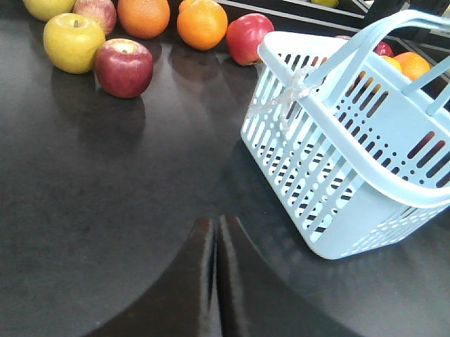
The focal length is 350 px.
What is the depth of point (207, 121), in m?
0.532
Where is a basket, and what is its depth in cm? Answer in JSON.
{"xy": [350, 147], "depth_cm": 30.5}
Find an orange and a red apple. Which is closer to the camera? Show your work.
Orange: pixel (202, 21), depth ≈ 63.4 cm
Red apple: pixel (124, 62), depth ≈ 46.5 cm
Compare the depths: 46.5 < 63.4
Closer: red apple
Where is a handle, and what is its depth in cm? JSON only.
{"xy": [360, 45], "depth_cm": 30.4}
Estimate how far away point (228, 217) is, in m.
0.112
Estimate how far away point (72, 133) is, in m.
0.429
